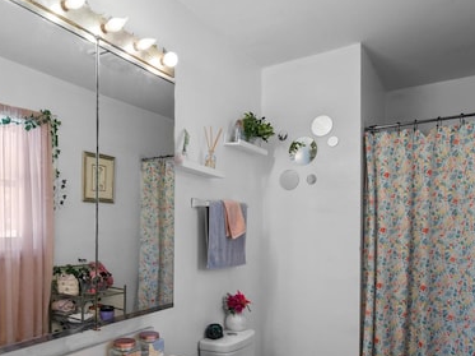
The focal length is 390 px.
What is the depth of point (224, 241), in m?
2.06
